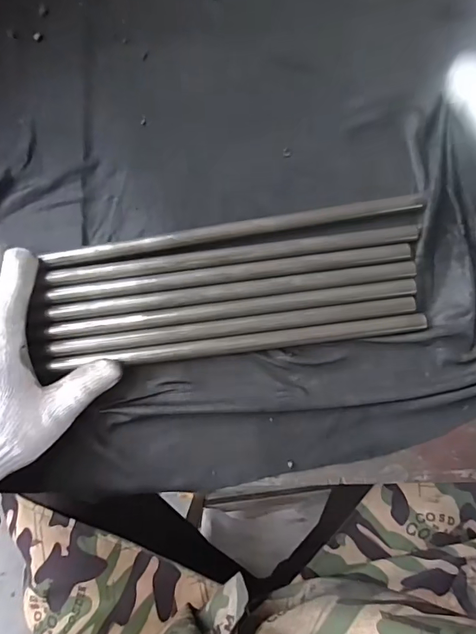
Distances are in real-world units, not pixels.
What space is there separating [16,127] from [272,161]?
22.0 centimetres

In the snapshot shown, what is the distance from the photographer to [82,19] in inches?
14.22

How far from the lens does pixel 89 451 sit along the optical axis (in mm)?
320

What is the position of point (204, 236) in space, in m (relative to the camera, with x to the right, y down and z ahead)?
(-0.027, -0.064, 0.328)

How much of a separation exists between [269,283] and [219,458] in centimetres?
14.3

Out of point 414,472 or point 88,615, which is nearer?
point 414,472

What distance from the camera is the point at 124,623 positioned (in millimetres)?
359

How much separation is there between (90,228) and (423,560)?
0.425 meters

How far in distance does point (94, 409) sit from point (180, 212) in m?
0.175

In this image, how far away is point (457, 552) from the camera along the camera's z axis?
0.391m

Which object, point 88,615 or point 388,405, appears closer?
point 388,405

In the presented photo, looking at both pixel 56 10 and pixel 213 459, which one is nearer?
pixel 213 459

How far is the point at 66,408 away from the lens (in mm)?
303

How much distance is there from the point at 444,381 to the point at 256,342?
0.152 metres

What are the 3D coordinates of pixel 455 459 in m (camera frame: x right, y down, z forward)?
(0.171, 0.112, 0.322)

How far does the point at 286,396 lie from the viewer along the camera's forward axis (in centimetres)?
32.5

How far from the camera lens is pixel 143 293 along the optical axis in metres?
0.330

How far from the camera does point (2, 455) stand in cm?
28.0

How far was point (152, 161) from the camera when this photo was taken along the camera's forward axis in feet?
1.149

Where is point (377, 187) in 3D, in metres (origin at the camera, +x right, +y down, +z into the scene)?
(0.116, -0.108, 0.342)

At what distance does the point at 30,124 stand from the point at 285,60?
0.738ft
